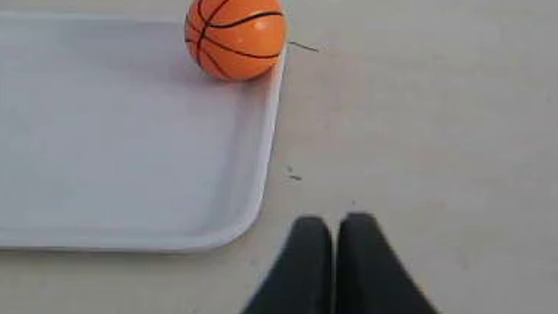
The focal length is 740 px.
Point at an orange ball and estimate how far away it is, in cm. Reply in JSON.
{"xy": [236, 30], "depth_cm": 41.4}
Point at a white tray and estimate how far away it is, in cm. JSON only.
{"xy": [39, 149], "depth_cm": 40.0}
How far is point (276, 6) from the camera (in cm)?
43.6
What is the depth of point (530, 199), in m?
0.373
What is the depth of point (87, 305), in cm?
32.0
